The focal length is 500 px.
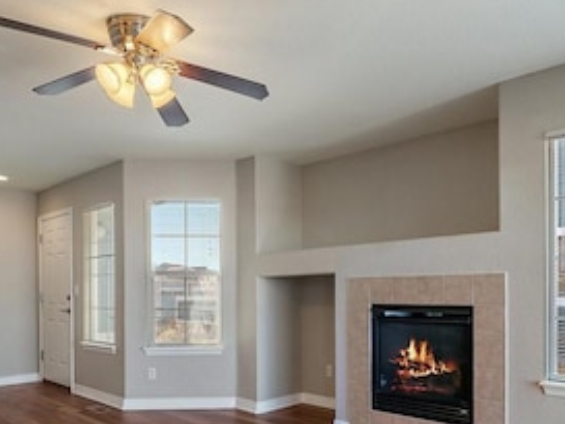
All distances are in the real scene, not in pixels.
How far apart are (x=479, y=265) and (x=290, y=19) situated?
2.00 metres

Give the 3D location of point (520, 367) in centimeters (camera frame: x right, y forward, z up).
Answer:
(158, 307, -103)

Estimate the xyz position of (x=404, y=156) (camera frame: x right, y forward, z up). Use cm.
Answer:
(120, 488, 49)

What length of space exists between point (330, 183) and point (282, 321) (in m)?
1.59

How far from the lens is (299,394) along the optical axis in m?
5.40

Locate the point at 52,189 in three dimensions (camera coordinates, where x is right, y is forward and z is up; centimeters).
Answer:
(-299, 703, 21)

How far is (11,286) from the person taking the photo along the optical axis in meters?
6.97

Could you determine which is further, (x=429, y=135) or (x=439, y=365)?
(x=429, y=135)

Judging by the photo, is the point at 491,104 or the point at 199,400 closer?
the point at 491,104

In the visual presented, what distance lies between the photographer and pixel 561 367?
9.59 feet

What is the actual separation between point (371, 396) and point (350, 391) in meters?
0.22

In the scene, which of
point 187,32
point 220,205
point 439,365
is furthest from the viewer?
point 220,205

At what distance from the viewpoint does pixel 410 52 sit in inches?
122

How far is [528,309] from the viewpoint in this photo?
3.10m

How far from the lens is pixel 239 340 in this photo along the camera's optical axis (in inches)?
207

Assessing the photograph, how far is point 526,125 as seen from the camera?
3302 millimetres

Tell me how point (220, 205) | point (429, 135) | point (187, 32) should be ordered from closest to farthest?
point (187, 32) → point (429, 135) → point (220, 205)

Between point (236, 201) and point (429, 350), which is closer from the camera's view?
point (429, 350)

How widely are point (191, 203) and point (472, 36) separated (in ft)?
11.4

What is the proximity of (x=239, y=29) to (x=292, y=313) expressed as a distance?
3.38 meters

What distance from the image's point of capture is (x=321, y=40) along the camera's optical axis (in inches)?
117

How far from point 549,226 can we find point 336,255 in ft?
6.10

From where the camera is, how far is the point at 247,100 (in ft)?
12.7
